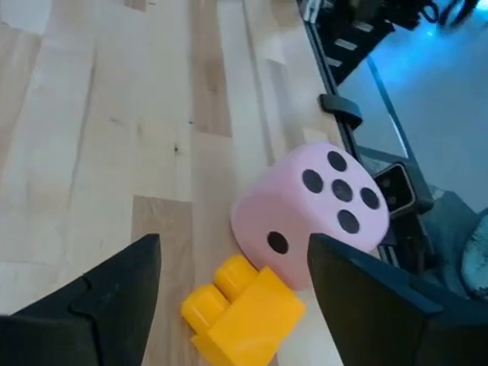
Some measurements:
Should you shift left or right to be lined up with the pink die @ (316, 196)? right
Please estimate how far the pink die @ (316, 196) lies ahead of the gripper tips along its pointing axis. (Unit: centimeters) 9.7
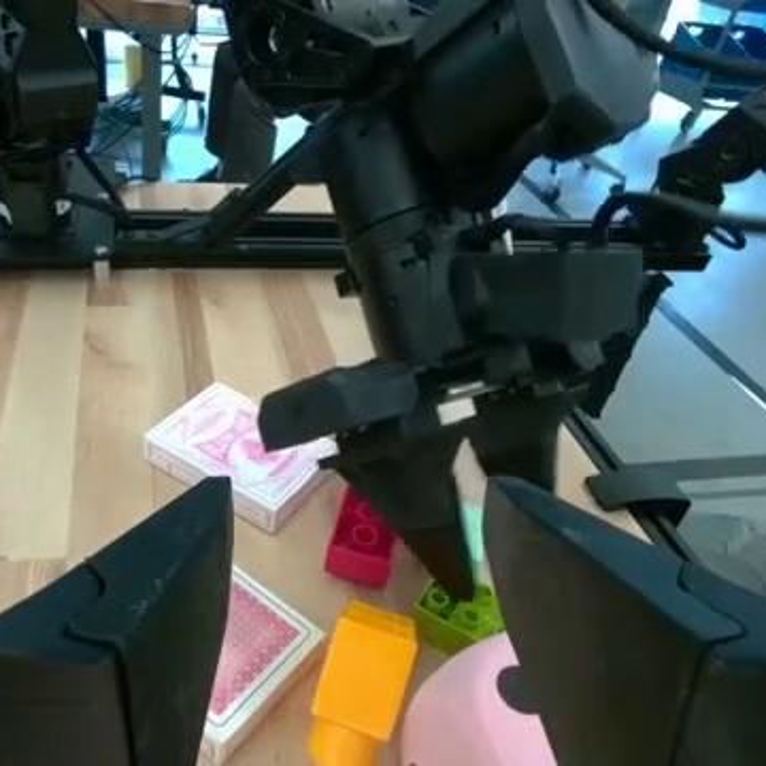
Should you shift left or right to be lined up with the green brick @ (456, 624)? right
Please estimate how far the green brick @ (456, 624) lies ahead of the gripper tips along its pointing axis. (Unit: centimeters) 16.3
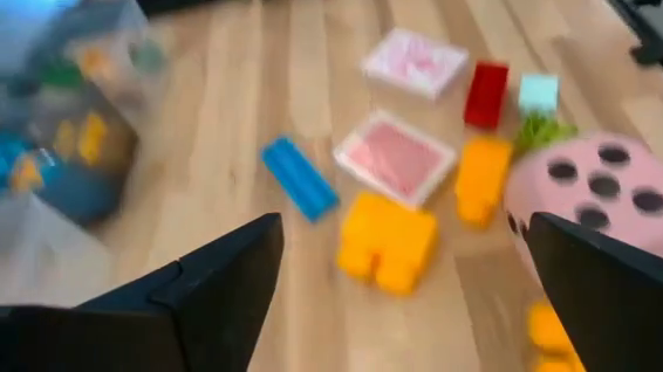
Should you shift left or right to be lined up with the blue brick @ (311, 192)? left
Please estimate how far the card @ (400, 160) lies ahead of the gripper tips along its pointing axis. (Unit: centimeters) 23.0
